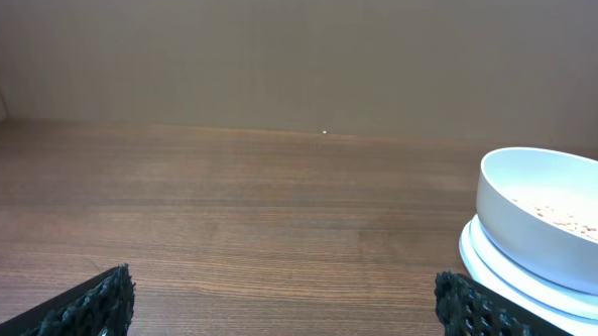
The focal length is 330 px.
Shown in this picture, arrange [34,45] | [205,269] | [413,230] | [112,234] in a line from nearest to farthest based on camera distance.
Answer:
[205,269]
[112,234]
[413,230]
[34,45]

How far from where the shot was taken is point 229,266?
0.320 metres

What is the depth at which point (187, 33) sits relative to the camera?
535 mm

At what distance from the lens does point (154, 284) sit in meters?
0.296

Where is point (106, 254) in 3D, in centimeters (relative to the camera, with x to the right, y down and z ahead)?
(-19.3, 8.7, 32.1)

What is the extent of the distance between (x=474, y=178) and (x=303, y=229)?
0.305 meters

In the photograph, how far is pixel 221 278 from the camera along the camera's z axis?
30.7cm

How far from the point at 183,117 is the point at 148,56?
0.387ft

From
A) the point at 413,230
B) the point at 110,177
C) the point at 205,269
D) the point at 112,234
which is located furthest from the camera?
the point at 110,177

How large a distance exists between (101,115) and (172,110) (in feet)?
0.450

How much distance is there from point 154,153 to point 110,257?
0.739 ft

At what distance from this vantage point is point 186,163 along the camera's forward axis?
0.488 meters

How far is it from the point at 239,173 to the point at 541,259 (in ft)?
1.176

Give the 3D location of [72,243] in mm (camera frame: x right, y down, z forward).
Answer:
(-235, 78, 330)

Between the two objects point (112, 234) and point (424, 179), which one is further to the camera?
point (424, 179)

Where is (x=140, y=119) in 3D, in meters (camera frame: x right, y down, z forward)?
(-0.298, -0.091, 0.609)

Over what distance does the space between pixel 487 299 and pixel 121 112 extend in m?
0.658

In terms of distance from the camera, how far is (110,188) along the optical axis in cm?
42.0

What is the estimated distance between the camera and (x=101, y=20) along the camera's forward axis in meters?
0.524

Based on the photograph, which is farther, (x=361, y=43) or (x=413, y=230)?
(x=361, y=43)

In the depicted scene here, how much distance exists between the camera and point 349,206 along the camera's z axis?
0.423 m

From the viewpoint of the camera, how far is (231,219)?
384 mm
